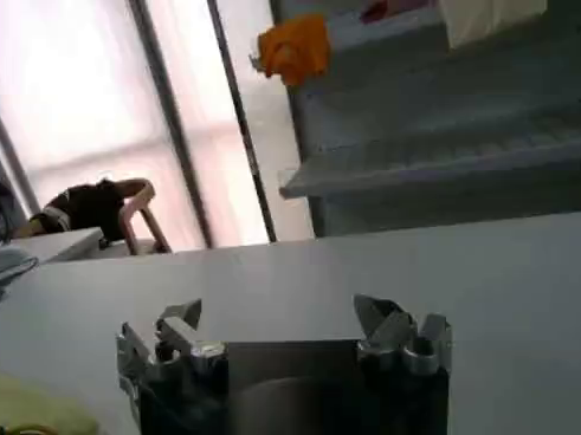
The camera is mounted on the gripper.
| nearest pick (pixel (x=509, y=410), pixel (x=142, y=69)) | pixel (x=509, y=410) |
| depth of the bare desk at (x=361, y=272) | 1.5 feet |
| pixel (x=394, y=154) depth value | 3.9 feet |
| pixel (x=217, y=214) minus pixel (x=154, y=231) depth | 0.9 feet |
| pixel (x=508, y=174) distance to camera | 4.2 feet |
